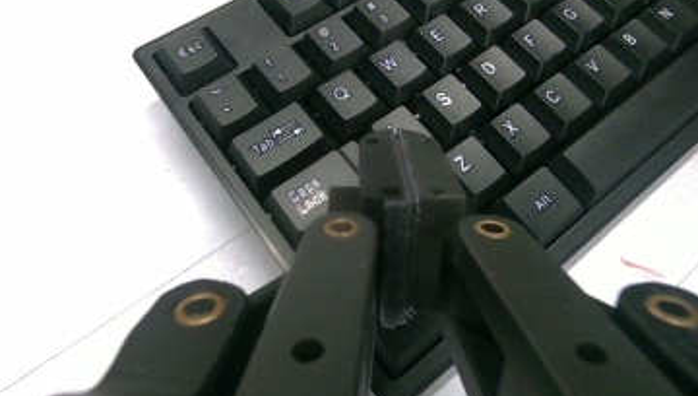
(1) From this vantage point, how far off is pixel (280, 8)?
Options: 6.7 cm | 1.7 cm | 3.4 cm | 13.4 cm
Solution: 13.4 cm
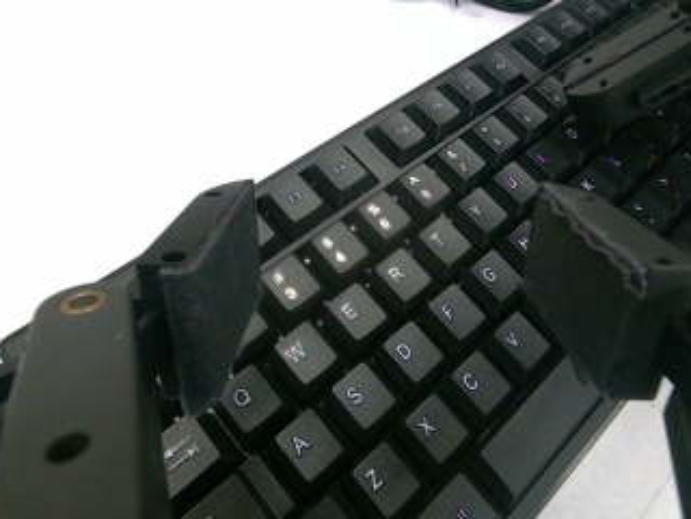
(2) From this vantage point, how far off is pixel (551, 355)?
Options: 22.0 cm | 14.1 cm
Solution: 14.1 cm
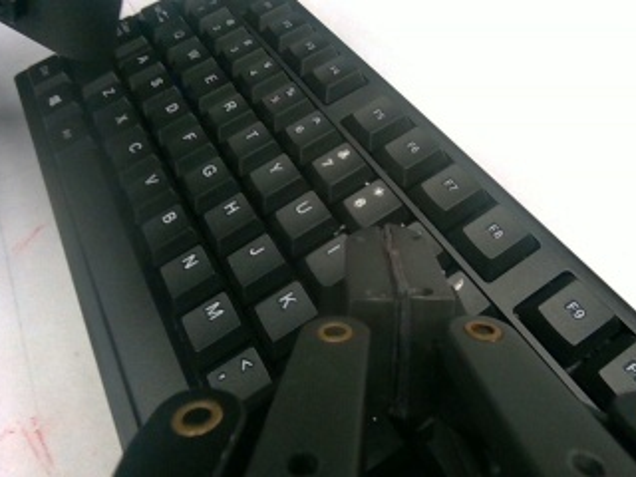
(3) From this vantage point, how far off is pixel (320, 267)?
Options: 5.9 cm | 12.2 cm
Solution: 12.2 cm
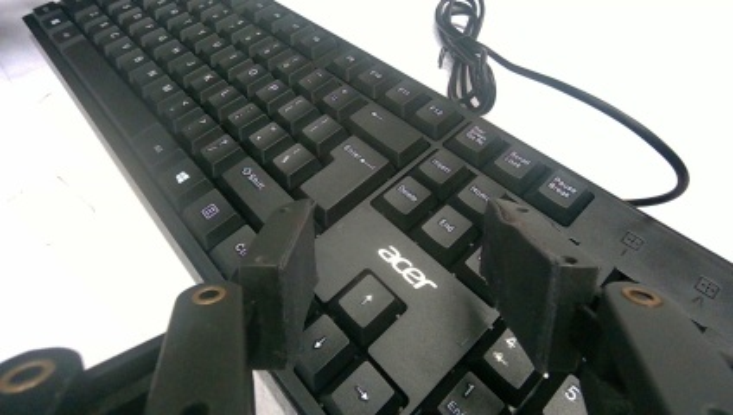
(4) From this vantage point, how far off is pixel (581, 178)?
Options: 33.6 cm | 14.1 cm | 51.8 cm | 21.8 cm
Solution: 14.1 cm
